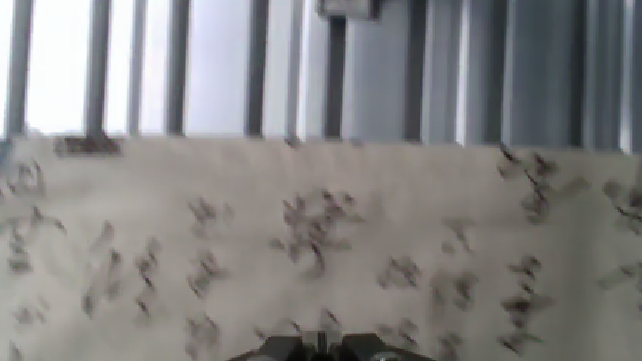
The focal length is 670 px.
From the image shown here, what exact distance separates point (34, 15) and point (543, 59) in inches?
9.93

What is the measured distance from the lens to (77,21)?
334 millimetres

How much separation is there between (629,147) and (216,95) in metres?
0.202

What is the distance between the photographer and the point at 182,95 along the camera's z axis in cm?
33.0

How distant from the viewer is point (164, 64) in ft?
1.087

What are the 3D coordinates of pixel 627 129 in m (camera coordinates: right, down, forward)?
(0.148, -0.025, 0.319)

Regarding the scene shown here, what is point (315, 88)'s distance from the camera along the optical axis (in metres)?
0.326

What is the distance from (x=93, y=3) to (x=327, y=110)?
12.8 centimetres

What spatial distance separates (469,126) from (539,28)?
5.9 centimetres

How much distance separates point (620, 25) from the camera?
321 mm

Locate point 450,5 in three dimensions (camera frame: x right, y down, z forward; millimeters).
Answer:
(63, -86, 323)

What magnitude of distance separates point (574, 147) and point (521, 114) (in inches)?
1.17

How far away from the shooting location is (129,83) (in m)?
0.332

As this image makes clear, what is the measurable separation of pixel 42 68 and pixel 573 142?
26.3 cm

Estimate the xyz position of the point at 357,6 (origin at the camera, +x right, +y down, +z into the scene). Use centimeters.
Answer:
(1.8, -8.5, 32.4)

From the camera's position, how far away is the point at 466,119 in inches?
12.69

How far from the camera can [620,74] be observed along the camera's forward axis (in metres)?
0.320

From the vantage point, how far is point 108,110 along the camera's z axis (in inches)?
13.08
